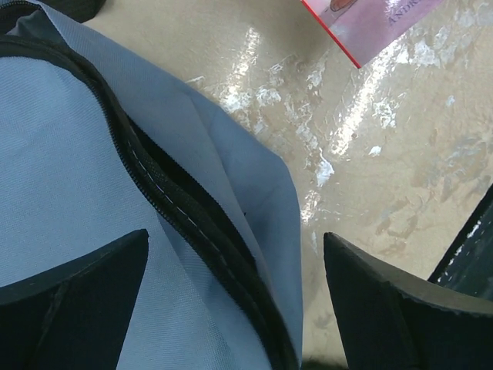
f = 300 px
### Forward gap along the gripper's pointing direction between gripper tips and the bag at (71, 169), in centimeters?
3.8 cm

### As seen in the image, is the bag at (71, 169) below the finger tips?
no

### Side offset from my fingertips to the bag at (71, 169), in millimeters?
92 mm left

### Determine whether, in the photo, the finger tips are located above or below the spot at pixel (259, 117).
below

